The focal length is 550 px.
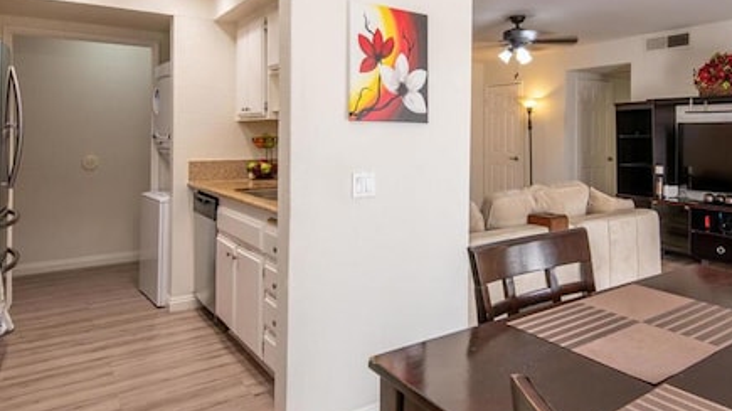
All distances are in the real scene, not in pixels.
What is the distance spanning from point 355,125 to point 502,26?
4018 millimetres

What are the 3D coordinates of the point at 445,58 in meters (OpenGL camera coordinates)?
(0.37, 0.68, -2.50)

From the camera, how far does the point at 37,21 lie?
446 centimetres

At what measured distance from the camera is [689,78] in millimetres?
5551

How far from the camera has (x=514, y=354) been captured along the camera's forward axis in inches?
48.4

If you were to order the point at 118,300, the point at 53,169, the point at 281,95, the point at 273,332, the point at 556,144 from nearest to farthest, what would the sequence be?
the point at 281,95 < the point at 273,332 < the point at 118,300 < the point at 53,169 < the point at 556,144

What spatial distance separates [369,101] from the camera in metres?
2.30

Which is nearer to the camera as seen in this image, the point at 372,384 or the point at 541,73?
the point at 372,384

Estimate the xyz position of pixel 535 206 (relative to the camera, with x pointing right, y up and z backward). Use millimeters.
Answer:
(1126, -5, -3530)

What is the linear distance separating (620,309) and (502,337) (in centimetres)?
43

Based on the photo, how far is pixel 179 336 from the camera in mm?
3715

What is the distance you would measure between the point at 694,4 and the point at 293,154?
4.20 meters

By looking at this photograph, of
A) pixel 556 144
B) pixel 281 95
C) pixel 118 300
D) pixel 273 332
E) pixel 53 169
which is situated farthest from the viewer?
pixel 556 144

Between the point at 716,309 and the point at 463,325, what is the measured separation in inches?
51.9

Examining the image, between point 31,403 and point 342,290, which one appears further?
point 31,403

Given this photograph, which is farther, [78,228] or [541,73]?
[541,73]

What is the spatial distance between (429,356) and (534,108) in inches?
265

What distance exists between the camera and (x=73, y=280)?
205 inches

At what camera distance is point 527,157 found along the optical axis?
755 cm

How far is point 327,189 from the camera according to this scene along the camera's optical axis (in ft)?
7.40

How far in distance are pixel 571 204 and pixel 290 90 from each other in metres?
2.34

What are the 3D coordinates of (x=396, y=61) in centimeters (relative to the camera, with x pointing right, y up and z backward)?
(14, 62, -236)

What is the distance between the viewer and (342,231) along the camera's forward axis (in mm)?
2303
